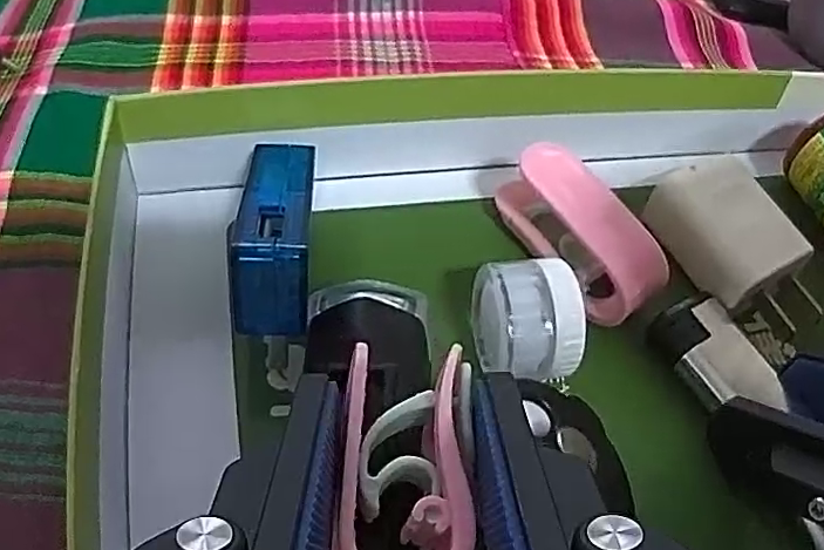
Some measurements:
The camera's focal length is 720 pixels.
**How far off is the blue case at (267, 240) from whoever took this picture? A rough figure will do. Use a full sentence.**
From the viewpoint of this photo, the blue case at (267, 240) is 14 centimeters away.

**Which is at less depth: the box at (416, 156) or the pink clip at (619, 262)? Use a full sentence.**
In the depth comparison of the box at (416, 156) and the pink clip at (619, 262), the closer one is the pink clip.

